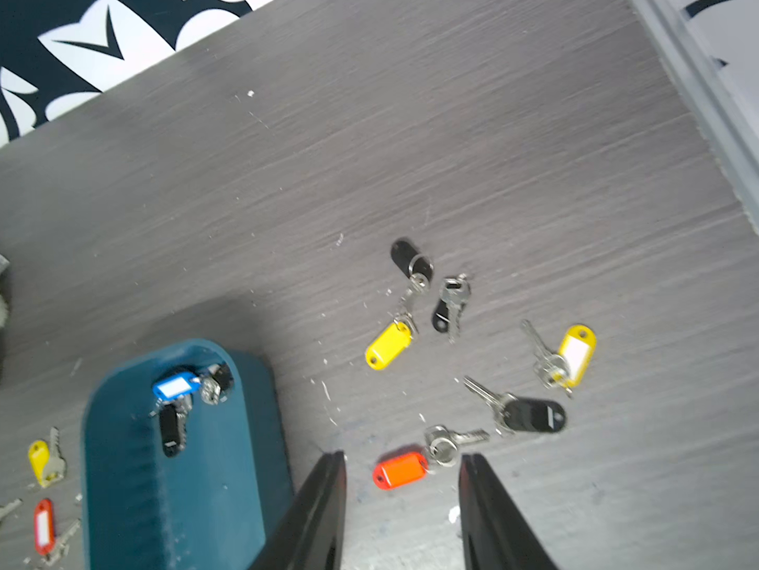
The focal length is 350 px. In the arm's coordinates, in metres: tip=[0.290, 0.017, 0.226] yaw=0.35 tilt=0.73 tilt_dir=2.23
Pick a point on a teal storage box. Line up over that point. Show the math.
Teal storage box: pixel (180, 516)
Where the gripper would land: (481, 390)
Error right in the image ≈ -0.287 m
Error up in the image ≈ -0.115 m
Image right, in the arm's axes = (cos(yaw), sin(yaw)) = (cos(0.35), sin(0.35)) = (0.939, 0.343)
Image up, in the arm's axes = (-sin(yaw), cos(yaw)) = (-0.343, 0.939)
Move = error right × image right + error up × image up = -0.287 × (0.939, 0.343) + (-0.115) × (-0.343, 0.939) = (-0.230, -0.206) m
New position = tip + move = (0.290, 0.017) + (-0.230, -0.206) = (0.060, -0.189) m
Length of the move = √((-0.230)² + (-0.206)²) = 0.309 m
Lined up to begin with (within 0.02 m)? 0.309 ≥ 0.02, so no
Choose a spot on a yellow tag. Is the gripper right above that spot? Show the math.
Yellow tag: pixel (393, 339)
Where the gripper would land: (481, 390)
Error right in the image ≈ -0.078 m
Error up in the image ≈ 0.040 m
Image right, in the arm's axes = (cos(yaw), sin(yaw)) = (cos(0.35), sin(0.35)) = (0.939, 0.343)
Image up, in the arm's axes = (-sin(yaw), cos(yaw)) = (-0.343, 0.939)
Move = error right × image right + error up × image up = -0.078 × (0.939, 0.343) + 0.040 × (-0.343, 0.939) = (-0.087, 0.011) m
New position = tip + move = (0.290, 0.017) + (-0.087, 0.011) = (0.203, 0.028) m
Length of the move = √((-0.087)² + 0.011²) = 0.088 m
Lined up (within 0.02 m)? 0.088 ≥ 0.02, so no
